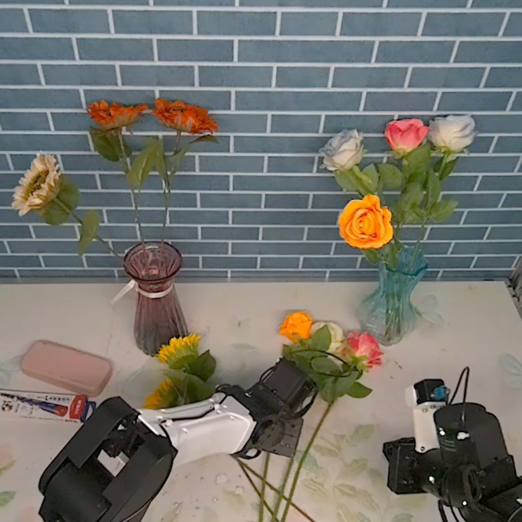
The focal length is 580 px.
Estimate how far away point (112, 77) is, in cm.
92.9
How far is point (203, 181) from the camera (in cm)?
107.8
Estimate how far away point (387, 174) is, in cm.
99.6
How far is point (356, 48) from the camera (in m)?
0.89
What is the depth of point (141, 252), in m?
0.99
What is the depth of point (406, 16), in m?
0.85
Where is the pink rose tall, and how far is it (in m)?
(408, 135), 0.952 m
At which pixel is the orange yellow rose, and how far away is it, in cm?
(364, 222), 82.7 cm
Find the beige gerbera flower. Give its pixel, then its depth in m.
(41, 190), 0.766 m
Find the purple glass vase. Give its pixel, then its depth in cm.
(155, 264), 101.1 cm
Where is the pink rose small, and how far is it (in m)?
(363, 351), 1.067 m
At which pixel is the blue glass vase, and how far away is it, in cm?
(390, 312), 108.3 cm
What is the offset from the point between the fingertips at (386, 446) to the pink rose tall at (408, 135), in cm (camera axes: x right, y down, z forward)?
6.7, -49.1, 11.3
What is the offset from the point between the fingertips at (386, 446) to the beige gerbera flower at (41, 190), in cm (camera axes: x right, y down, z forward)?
-47.9, -35.5, -7.3
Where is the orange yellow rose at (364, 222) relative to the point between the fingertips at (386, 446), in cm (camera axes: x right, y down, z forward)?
-3.5, -32.4, -1.2
